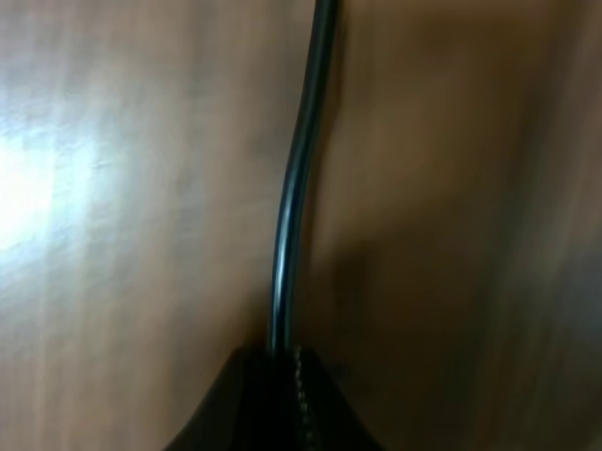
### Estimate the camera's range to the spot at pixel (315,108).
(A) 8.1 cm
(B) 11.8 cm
A

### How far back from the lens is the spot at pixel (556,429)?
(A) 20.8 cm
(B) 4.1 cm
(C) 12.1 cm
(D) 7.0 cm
C

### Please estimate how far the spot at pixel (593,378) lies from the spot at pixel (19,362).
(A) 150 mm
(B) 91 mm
A

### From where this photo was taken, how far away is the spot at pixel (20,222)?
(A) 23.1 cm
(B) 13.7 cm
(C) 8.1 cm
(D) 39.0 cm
C

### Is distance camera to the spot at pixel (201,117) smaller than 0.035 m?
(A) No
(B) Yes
A

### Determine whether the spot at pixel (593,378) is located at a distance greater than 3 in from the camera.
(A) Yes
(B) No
A

